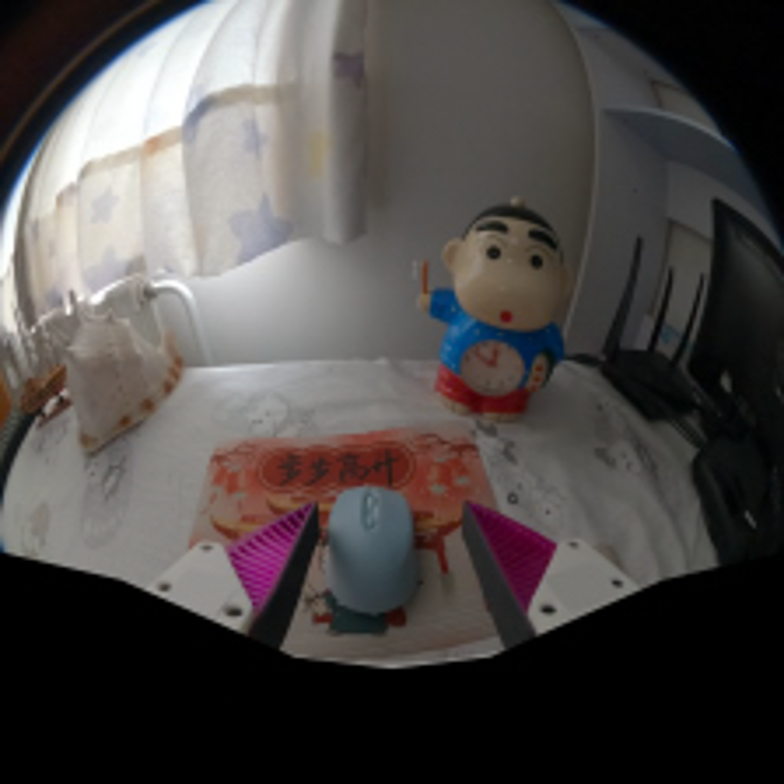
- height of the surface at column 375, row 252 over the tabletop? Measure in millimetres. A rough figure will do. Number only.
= 90
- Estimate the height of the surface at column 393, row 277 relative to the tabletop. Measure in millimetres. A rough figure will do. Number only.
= 42
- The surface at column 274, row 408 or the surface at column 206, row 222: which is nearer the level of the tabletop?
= surface at column 274, row 408
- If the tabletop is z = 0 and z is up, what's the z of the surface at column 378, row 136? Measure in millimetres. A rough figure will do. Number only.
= 312
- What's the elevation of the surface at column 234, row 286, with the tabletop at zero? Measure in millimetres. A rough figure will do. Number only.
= 39
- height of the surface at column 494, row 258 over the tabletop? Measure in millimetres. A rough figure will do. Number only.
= 169
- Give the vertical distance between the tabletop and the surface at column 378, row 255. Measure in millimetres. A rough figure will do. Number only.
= 84
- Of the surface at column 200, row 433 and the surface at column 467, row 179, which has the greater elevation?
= surface at column 467, row 179
